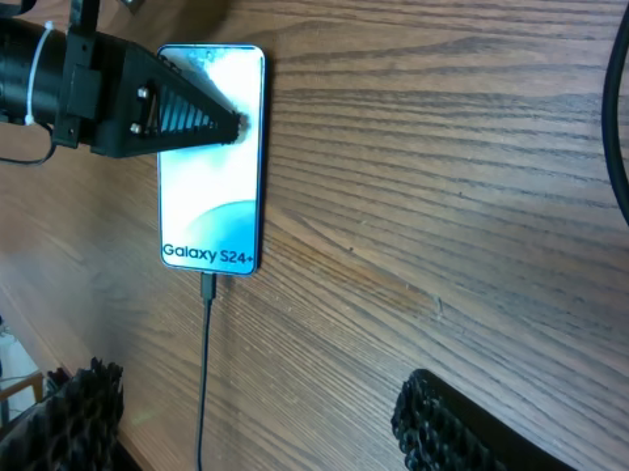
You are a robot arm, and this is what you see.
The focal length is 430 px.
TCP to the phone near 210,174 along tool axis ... 0.226 m
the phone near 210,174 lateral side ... Left
